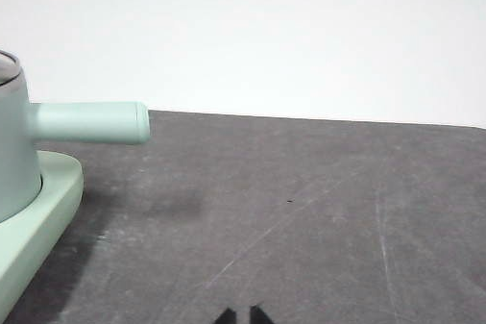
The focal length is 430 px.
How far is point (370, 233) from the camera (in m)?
0.418
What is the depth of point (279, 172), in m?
0.527
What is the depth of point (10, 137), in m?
0.283
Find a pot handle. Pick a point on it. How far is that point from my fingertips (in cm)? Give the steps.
Where the fingertips would meet: pixel (244, 322), depth ≈ 12.3 cm
Pot handle: pixel (110, 121), depth ≈ 31.2 cm
Ahead = object depth - fingertip depth = 31.2 - 12.3 = 18.9 cm
Right of the fingertips ≈ -9.5 cm
Down from the fingertips ≈ -9.9 cm
Distance = √(ahead² + right² + down²) = √(18.9² + (-9.5)² + (-9.9)²) = 23.4 cm
